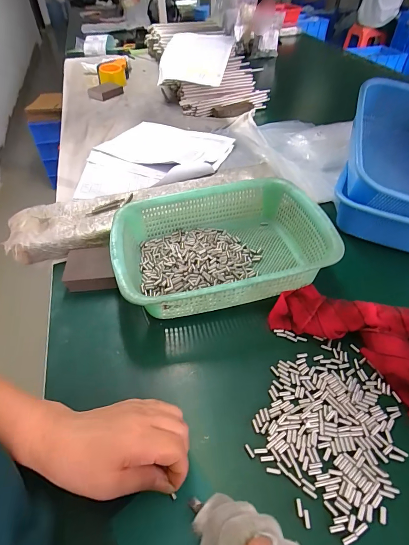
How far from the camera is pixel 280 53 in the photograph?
1.748 metres

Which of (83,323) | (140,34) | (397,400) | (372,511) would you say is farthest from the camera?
(140,34)

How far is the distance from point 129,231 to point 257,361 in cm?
26.3

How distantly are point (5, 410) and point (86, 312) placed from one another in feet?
0.576

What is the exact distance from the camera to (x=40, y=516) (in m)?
0.240

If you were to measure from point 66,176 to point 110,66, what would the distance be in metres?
0.606

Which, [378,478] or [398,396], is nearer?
[378,478]

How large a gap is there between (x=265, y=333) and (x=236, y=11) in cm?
155.5

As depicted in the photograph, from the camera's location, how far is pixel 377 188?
0.489 metres

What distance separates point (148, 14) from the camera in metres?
1.577

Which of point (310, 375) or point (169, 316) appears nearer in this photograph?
point (310, 375)

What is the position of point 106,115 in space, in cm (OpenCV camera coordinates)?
(-28.9, -46.3, 94.5)

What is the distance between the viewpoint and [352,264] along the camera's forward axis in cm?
57.8

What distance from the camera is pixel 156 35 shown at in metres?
1.226

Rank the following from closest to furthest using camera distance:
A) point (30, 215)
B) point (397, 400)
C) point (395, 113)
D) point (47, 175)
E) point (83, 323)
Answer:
1. point (397, 400)
2. point (83, 323)
3. point (30, 215)
4. point (395, 113)
5. point (47, 175)

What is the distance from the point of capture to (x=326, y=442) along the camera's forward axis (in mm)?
324

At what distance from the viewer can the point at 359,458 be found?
0.314 m

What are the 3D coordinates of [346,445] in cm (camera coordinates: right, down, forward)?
(14.4, 17.5, 32.2)

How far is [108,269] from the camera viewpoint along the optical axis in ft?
1.536

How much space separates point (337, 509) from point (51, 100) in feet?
6.416

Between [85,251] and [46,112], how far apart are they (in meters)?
1.535

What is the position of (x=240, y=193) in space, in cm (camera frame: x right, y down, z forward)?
(6.1, -13.3, 53.6)

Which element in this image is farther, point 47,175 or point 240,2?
point 47,175
